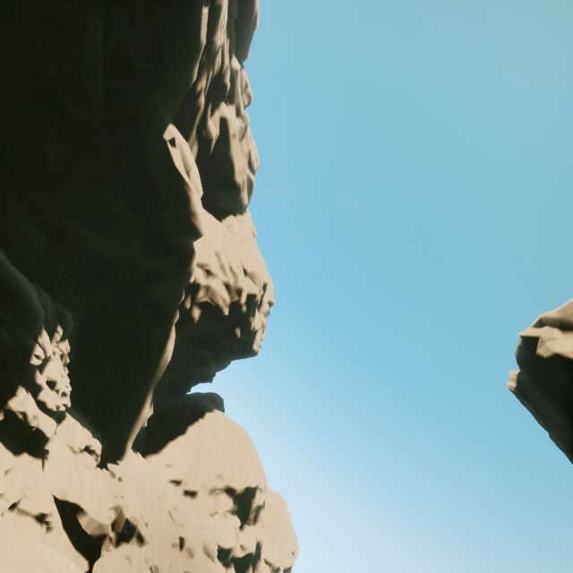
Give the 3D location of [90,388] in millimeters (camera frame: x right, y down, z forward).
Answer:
(-14147, 7349, 20719)

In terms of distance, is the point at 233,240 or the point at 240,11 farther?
the point at 240,11

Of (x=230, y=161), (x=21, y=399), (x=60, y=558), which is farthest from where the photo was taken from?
(x=230, y=161)

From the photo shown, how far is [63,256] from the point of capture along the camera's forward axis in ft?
56.3

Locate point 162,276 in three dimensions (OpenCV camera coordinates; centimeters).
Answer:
(-980, -81, 2264)

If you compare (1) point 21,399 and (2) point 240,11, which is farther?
(2) point 240,11

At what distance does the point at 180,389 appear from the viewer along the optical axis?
4000 cm

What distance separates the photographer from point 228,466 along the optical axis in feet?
103

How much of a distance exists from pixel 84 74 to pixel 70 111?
1855 mm

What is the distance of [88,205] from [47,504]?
14.8m

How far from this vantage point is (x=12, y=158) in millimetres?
13523

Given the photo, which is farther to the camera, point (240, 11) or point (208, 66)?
point (240, 11)

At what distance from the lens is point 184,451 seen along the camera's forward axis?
3012 centimetres

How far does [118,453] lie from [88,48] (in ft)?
84.5

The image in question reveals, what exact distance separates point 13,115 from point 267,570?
55.8 meters

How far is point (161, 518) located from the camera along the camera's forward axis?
19.3 meters

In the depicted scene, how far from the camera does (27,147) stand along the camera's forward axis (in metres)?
13.5

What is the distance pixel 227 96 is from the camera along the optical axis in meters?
41.1

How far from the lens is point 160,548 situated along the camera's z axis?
59.0ft

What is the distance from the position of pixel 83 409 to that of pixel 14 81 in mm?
19139

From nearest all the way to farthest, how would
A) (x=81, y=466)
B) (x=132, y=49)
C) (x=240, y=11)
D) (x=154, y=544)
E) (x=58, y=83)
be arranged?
1. (x=58, y=83)
2. (x=81, y=466)
3. (x=132, y=49)
4. (x=154, y=544)
5. (x=240, y=11)

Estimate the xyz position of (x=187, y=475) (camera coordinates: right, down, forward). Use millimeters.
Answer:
(-9863, 18878, 28562)

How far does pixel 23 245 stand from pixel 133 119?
9530 millimetres
